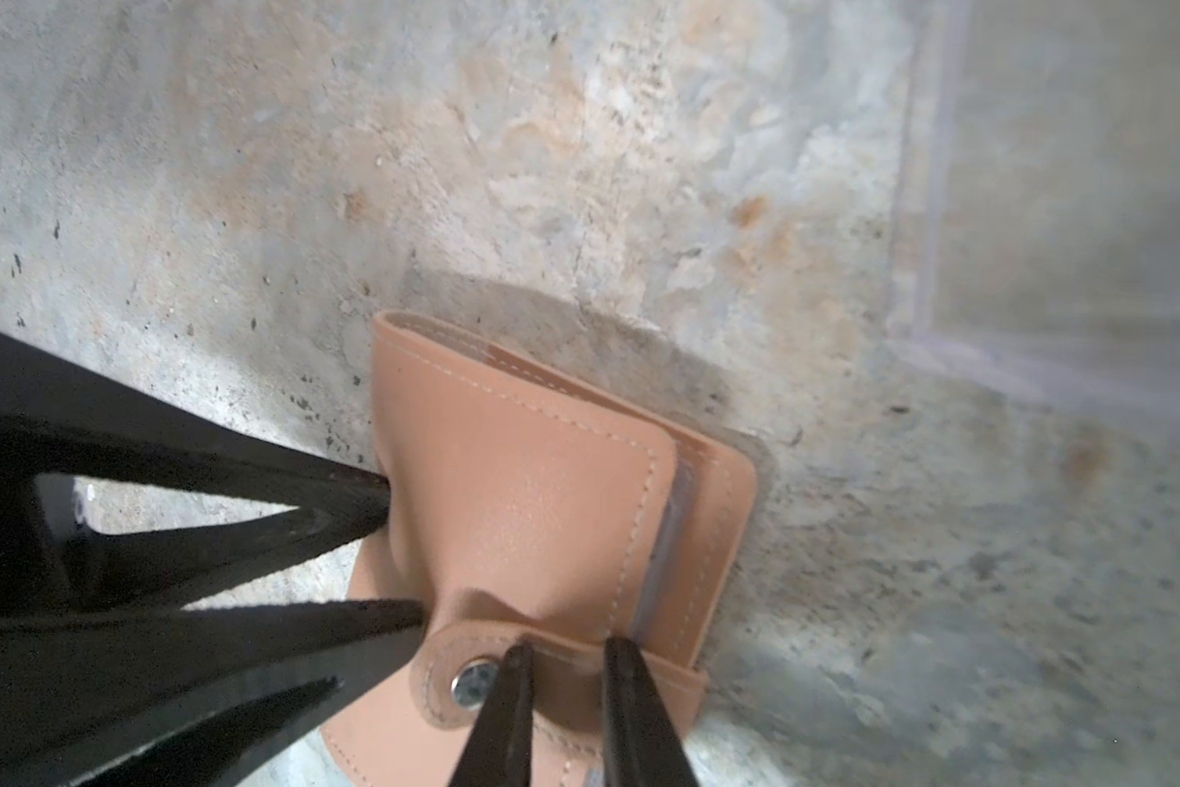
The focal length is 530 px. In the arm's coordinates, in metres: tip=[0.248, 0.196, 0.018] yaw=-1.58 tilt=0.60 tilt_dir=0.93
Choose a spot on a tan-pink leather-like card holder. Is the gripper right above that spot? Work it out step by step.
Tan-pink leather-like card holder: at (566, 524)
Where the gripper would land: (575, 666)
Gap right in the image ≈ -0.004 m
Gap up in the image ≈ 0.022 m
Image right, in the arm's axes = (cos(yaw), sin(yaw)) = (cos(-1.58), sin(-1.58)) = (-0.009, -1.000)
Image up, in the arm's axes = (-sin(yaw), cos(yaw)) = (1.000, -0.009)
Move = gap right * image right + gap up * image up = -0.004 * (-0.009, -1.000) + 0.022 * (1.000, -0.009) = (0.022, 0.004) m
New position = tip + move = (0.248, 0.196) + (0.022, 0.004) = (0.270, 0.200) m
Length of the move = sqrt(0.022^2 + 0.004^2) = 0.022 m
Lined up (within 0.02 m)? 0.022 >= 0.02, so no
